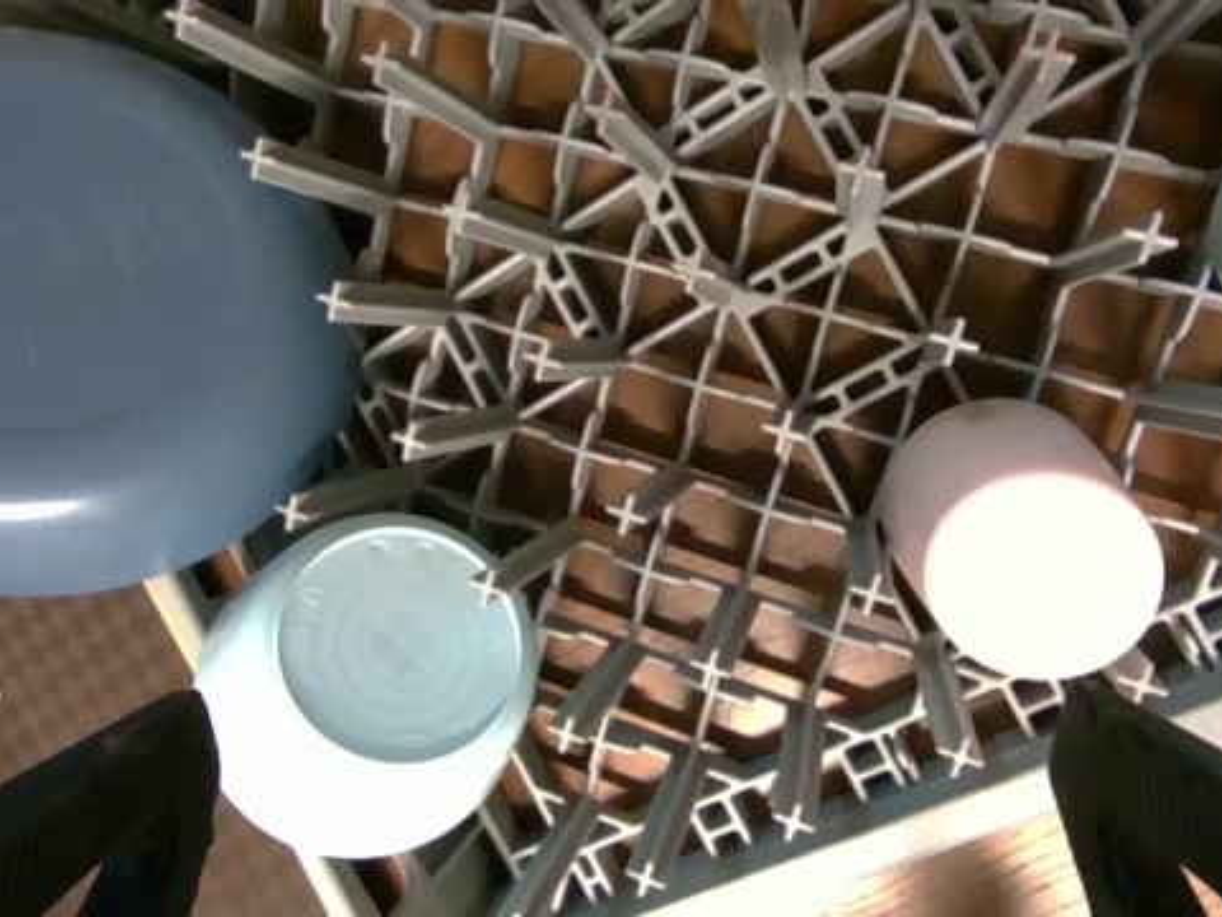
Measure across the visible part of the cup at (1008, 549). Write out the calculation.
Real span ≈ 5.6 cm
Endpoints: (928, 606), (1113, 476)
Apparent span = √((1113 − 928)² + (606 − 476)²) = 226 px
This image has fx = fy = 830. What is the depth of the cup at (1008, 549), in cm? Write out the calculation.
Distance from the camera = focal length × real span ÷ apparent span = 830 × 5.6 ÷ 226 = 20.6 cm
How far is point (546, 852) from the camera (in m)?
0.314
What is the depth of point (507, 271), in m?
0.333
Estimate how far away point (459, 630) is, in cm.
28.5
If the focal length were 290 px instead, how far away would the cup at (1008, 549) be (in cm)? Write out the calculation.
Distance from the camera = focal length × real span ÷ apparent span = 290 × 5.6 ÷ 226 = 7.2 cm
